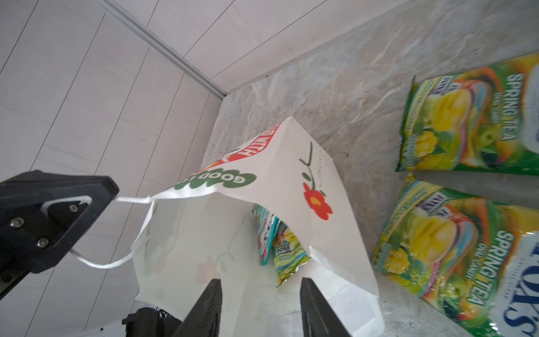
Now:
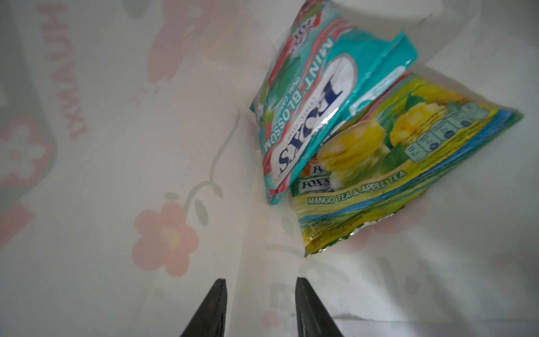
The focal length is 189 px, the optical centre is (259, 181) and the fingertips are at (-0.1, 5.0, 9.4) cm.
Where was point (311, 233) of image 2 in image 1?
[281, 275]
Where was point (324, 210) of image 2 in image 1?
[286, 262]
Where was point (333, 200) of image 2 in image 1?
[290, 256]
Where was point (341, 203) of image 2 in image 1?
[293, 257]
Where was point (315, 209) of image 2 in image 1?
[282, 262]
